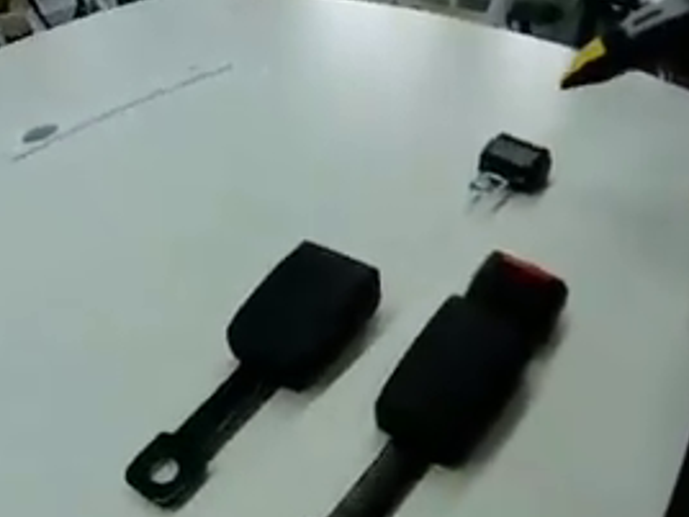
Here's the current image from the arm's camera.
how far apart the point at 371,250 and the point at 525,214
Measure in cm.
12.3
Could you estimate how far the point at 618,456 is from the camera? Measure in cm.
22.6
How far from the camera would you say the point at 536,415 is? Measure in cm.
24.5
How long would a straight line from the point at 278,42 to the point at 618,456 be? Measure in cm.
63.3
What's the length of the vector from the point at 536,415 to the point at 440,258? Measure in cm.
12.0
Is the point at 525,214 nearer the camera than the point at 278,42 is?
Yes
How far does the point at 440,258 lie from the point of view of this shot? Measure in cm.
33.2
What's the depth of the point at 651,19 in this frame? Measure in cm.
32.2
